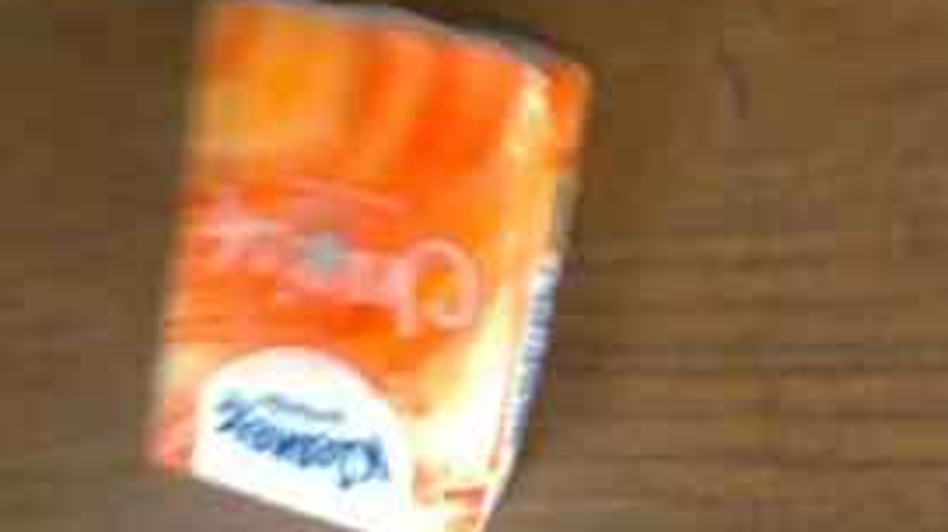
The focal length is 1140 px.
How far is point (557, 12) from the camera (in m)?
0.170
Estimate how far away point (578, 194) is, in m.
0.174
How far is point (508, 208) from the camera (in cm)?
15.4
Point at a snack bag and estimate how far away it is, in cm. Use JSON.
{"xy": [386, 127], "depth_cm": 15.6}
